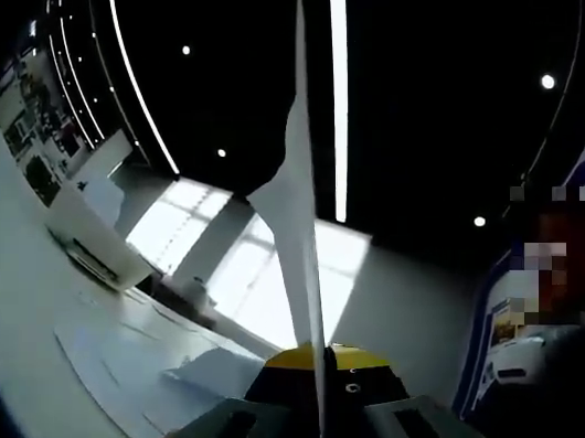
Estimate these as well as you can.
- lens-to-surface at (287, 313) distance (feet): 8.3
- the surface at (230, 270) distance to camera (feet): 9.8
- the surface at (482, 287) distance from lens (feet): 6.5
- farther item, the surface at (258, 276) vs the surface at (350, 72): surface at (258, 276)
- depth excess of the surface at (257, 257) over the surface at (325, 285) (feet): 1.4
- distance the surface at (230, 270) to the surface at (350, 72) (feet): 8.7
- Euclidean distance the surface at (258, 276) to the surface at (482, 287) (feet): 9.2
